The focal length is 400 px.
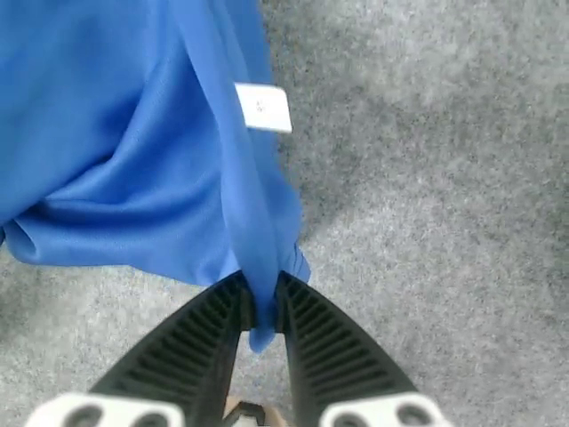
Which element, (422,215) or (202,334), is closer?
(202,334)

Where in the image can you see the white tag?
[264, 108]

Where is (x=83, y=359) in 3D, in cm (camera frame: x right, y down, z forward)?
(-12.3, 8.6, 23.7)

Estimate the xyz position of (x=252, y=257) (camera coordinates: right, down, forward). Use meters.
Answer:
(-0.013, 0.014, 0.129)

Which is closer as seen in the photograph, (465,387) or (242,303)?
(242,303)

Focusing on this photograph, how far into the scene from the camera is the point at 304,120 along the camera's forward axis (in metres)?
0.207

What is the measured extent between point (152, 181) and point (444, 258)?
0.522ft

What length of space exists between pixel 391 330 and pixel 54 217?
7.44 inches

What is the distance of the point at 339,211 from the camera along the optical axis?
21.7 cm

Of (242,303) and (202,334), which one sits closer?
(202,334)

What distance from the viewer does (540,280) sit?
224 mm

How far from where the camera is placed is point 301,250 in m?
0.221

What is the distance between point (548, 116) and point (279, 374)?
0.199 meters

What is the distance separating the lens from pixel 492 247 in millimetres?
220

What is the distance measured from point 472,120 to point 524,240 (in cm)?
7.2

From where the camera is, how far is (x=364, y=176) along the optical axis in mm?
213

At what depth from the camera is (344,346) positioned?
96 millimetres

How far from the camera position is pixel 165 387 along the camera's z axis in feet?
0.270
